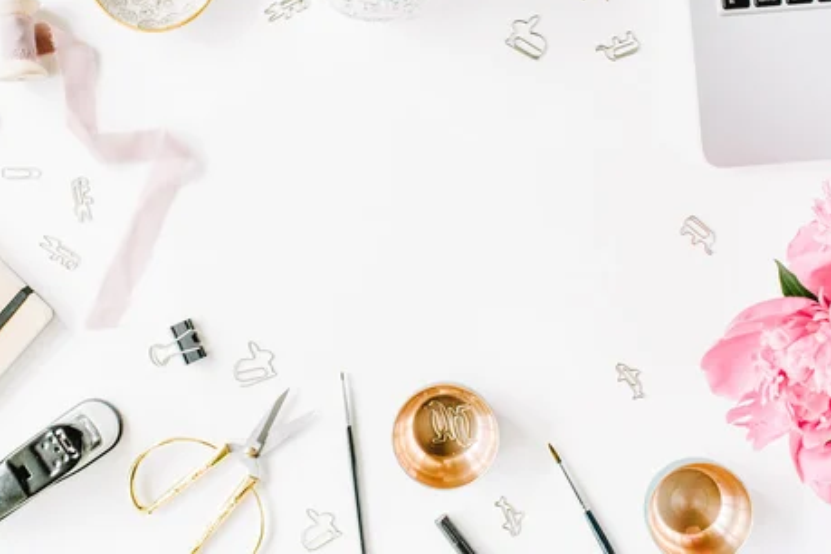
How far away does the point at (x=429, y=136) sit from the point where this was shot?
816mm.

Taking depth into account, what's the distance between the point at (x=252, y=386) and the brass bowl at (x=446, y=437)?
127mm.

Check whether the distance from the camera to the silver stapler is below 400mm. Answer yes or no.
No.

Check: the brass bowl at (x=446, y=437) nearer than 2000mm to camera? Answer yes or no.
Yes.

What's the distance from my viewpoint to the point at (x=15, y=125)?
818mm.

camera to the point at (x=486, y=102) distance pls
817mm.

depth from camera for the point at (x=252, y=386)
816mm.

